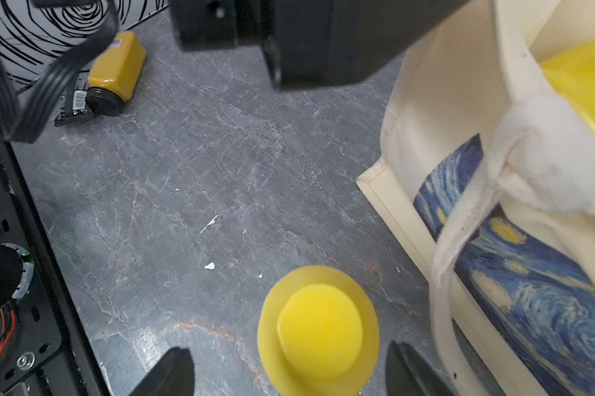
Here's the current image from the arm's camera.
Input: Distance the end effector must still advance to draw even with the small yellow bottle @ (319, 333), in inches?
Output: About 0.4 inches.
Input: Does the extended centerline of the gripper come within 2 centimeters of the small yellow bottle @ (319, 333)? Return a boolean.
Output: True
